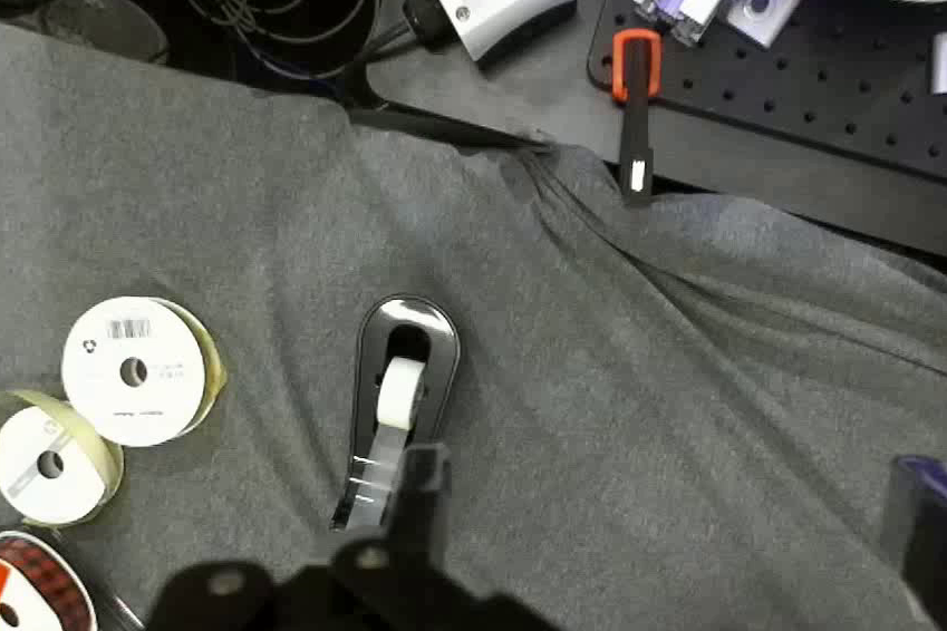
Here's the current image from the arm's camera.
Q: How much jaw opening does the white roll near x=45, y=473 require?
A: 8.2 cm
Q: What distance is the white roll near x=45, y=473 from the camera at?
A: 56.2 cm
